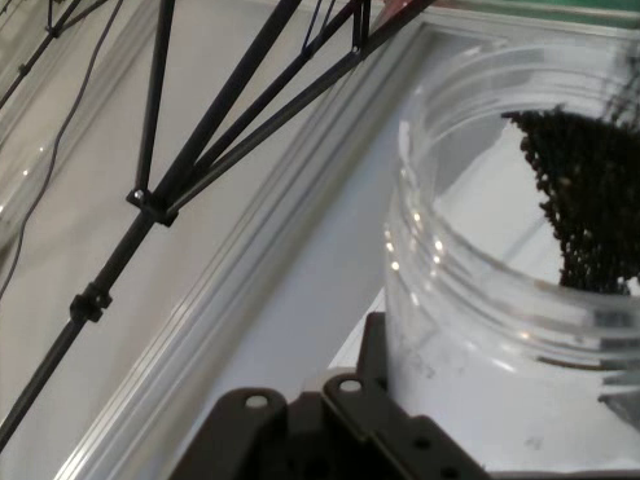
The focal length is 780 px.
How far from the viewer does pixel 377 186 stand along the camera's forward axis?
3.504 feet

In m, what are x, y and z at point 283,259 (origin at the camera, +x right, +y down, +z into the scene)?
(-0.055, 0.029, 1.181)

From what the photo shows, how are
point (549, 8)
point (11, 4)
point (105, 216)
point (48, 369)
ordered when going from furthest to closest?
point (11, 4) → point (105, 216) → point (48, 369) → point (549, 8)

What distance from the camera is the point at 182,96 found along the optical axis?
6.664ft

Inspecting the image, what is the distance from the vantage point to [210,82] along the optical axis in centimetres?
190.5

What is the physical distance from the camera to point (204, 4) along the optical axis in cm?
224.2

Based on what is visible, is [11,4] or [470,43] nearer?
[470,43]

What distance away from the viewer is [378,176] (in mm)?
1080

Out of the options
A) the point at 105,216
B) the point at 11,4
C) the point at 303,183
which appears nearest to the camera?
the point at 303,183

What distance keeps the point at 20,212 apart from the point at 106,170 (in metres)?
0.86

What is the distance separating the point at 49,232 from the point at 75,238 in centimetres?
36.0

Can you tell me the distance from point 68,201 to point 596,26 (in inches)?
91.17

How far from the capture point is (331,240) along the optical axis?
3.623 feet

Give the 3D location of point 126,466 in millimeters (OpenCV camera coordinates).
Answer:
(-302, 355, 1267)

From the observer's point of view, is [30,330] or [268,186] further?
[30,330]

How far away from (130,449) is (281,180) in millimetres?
487

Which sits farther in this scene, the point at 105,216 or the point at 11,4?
the point at 11,4

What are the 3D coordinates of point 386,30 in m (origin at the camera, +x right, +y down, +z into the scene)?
(0.070, -0.223, 0.820)

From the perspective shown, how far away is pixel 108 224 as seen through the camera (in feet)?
7.34

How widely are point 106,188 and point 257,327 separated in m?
1.43

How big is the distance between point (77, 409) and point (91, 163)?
51.68 inches

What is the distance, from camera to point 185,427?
3.995 feet

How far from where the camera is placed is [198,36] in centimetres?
215.5
